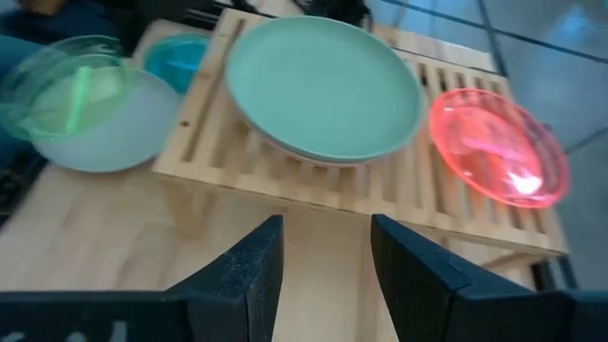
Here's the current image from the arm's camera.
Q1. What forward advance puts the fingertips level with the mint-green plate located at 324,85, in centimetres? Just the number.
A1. 19.9

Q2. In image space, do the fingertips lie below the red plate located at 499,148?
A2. yes

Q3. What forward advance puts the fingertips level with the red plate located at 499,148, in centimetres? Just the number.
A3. 22.7

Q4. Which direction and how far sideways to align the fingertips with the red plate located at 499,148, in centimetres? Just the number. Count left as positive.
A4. -20.6

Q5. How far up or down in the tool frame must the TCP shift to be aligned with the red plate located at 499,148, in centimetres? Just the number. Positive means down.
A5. 3.7

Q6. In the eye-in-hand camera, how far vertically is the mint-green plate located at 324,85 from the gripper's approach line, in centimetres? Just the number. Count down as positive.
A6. -3.1

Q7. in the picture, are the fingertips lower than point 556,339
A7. no

